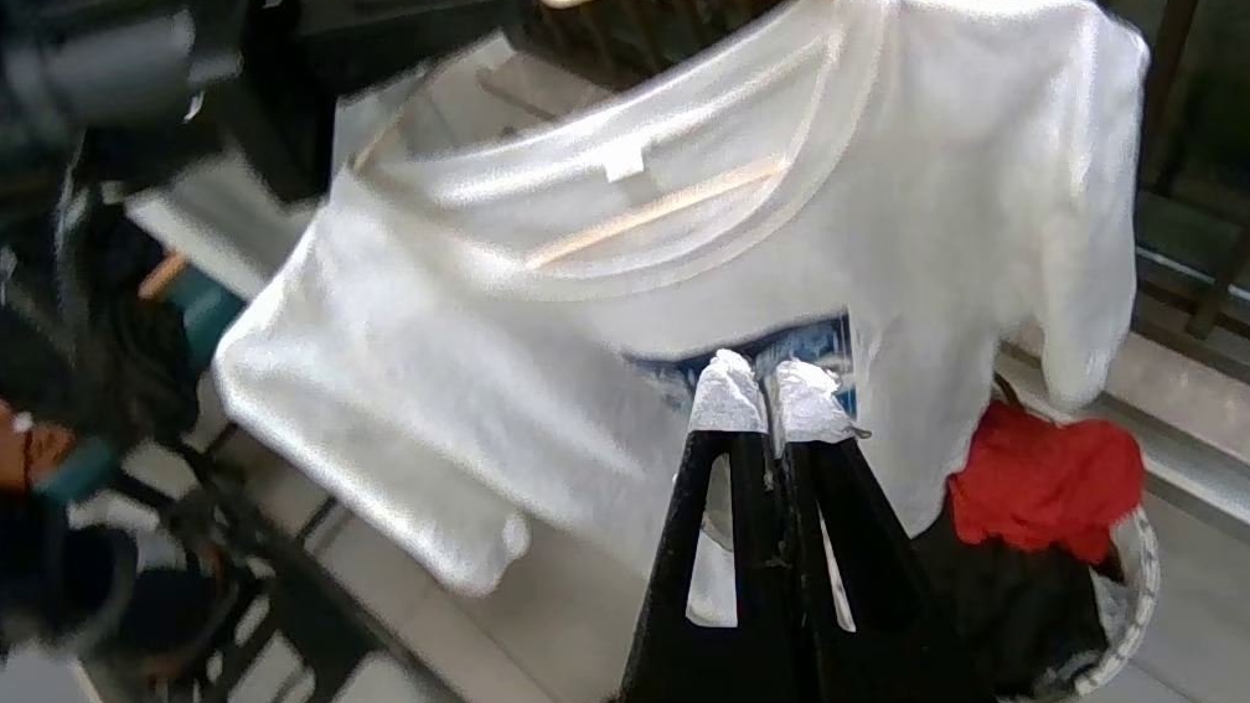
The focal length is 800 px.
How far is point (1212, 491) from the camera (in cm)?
115.3
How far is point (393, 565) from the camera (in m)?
1.54
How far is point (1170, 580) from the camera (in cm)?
117.8
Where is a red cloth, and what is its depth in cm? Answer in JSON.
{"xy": [1047, 486], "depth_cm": 91.1}
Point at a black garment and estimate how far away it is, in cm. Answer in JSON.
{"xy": [1015, 594], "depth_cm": 93.2}
